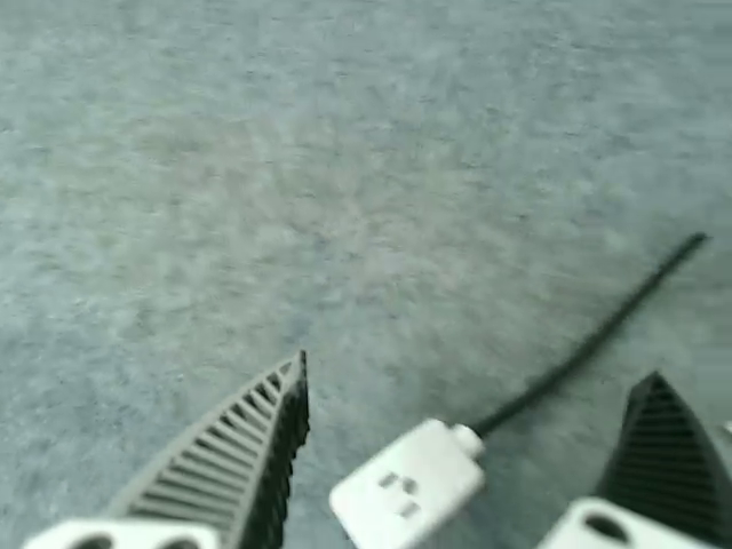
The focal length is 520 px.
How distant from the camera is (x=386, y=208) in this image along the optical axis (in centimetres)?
24.9

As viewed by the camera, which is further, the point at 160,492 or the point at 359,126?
the point at 359,126

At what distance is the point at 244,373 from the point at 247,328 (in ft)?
0.07

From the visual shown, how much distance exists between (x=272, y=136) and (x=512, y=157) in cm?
12.4

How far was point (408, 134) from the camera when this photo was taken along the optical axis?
10.49 inches

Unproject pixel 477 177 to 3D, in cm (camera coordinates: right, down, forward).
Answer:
(5.6, -4.8, 25.2)

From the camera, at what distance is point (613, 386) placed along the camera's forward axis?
20.8 cm

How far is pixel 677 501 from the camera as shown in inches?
3.04

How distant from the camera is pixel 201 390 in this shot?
21.9cm

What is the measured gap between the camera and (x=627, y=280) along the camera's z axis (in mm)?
225

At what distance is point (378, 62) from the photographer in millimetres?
289

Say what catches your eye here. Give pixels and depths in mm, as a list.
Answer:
- white outlet socket [406,492]: 176 mm

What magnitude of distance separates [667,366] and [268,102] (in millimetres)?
231

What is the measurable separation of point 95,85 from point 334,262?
184 mm

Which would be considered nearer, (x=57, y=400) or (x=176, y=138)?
(x=57, y=400)

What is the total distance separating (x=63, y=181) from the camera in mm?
270

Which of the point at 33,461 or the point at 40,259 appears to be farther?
the point at 40,259

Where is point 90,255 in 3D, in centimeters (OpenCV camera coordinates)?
(-13.2, -0.9, 25.0)
